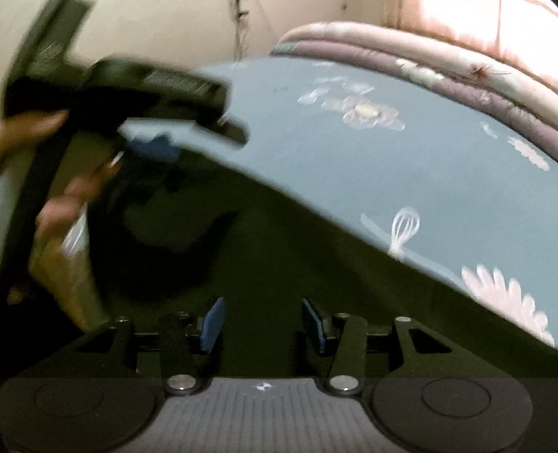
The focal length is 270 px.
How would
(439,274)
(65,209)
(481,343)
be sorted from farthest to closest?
(439,274) > (481,343) > (65,209)

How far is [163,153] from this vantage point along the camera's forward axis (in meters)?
0.244

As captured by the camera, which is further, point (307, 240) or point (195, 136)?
point (195, 136)

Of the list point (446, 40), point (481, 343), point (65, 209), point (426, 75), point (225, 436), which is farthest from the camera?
point (446, 40)

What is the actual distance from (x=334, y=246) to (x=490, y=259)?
0.189m

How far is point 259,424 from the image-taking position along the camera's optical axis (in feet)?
0.137

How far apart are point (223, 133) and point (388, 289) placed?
176 mm

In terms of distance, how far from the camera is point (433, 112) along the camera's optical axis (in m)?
0.573

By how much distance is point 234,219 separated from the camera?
267mm

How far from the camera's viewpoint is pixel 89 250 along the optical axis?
234 millimetres

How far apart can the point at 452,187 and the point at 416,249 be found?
0.157 m

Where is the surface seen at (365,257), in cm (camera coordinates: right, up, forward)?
(7.5, -2.7, 23.2)

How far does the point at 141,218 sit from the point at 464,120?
754 mm

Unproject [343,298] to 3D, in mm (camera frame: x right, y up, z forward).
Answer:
(51, -56, 206)

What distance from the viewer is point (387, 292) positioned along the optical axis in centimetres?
20.8

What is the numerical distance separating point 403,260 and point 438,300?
0.162 feet

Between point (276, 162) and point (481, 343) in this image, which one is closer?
point (481, 343)

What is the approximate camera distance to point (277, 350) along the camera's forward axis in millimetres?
164

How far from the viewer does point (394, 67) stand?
817mm

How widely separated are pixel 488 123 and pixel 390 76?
1.299ft

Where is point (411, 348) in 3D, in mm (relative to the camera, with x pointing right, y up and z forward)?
(39, -34, 67)

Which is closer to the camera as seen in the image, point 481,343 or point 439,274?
point 481,343

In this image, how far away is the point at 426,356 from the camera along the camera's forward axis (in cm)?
6.1
